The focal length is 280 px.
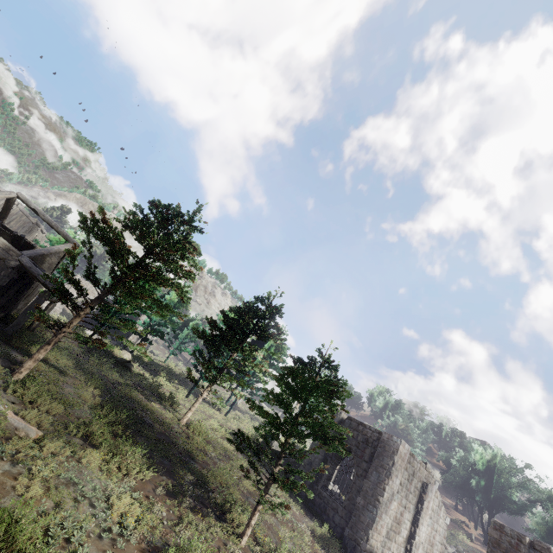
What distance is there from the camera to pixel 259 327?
862 inches

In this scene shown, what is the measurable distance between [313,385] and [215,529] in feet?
19.4

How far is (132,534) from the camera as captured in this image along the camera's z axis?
24.3 ft

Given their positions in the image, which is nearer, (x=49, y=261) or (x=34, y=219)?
(x=49, y=261)

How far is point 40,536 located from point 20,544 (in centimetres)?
64

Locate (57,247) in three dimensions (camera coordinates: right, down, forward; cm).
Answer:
(-1458, -193, 1841)

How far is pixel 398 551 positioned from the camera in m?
17.0

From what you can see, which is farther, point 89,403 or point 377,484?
point 377,484

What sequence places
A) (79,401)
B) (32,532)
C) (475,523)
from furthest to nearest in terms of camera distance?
(475,523) → (79,401) → (32,532)

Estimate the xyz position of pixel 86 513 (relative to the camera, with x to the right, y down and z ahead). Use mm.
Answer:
(-4909, 6139, 7156)

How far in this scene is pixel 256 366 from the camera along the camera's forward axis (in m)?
19.4

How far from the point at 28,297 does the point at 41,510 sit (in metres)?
20.2

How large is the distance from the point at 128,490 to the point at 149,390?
1366 cm

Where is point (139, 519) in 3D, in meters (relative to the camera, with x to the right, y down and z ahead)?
(-4.01, 7.11, 8.09)

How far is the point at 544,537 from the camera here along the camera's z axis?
2856cm

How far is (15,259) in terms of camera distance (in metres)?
14.9

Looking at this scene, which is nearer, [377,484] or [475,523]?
[377,484]

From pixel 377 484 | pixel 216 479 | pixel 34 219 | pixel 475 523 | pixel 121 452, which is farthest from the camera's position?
pixel 475 523

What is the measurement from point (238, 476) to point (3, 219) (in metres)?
24.0

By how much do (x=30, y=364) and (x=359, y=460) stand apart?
62.1 ft

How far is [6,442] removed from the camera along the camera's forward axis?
24.8 ft

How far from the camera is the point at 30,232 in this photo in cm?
3036

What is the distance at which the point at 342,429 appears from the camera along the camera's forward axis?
10.3 m
